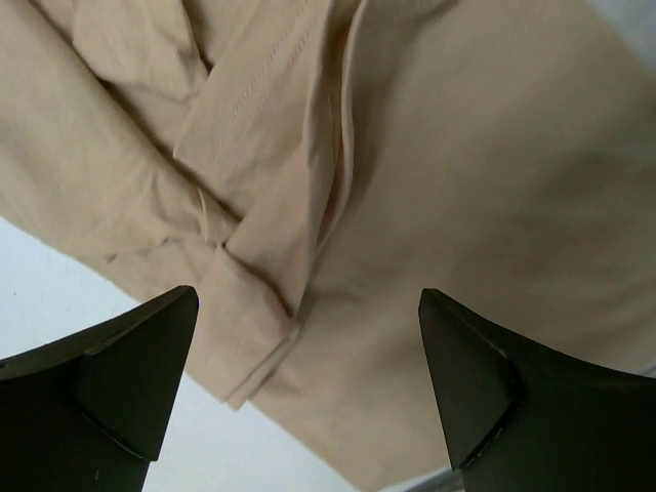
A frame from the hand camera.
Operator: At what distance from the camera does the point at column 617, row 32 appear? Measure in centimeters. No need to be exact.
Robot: 12 centimeters
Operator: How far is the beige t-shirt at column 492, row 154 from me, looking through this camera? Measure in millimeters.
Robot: 148 millimeters
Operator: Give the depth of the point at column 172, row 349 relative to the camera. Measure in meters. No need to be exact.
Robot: 0.13 meters
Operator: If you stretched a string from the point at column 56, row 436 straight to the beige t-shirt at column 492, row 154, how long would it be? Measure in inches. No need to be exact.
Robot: 6 inches
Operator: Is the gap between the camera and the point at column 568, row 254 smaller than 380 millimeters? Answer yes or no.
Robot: yes
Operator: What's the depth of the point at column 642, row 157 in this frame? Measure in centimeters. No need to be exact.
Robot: 14 centimeters
